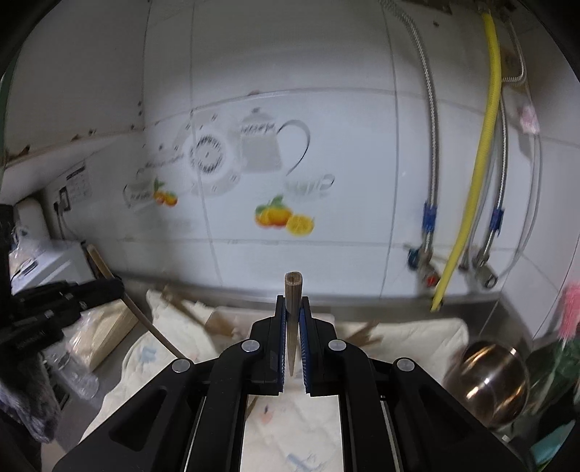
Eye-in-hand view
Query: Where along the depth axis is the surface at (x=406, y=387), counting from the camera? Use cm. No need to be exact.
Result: 5 cm
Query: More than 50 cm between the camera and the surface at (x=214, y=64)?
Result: No
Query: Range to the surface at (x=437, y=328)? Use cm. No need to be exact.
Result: 37 cm
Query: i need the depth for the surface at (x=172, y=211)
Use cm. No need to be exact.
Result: 41 cm
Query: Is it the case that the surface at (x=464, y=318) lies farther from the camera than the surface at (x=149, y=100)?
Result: Yes
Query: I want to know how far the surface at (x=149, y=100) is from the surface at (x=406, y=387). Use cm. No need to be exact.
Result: 52 cm
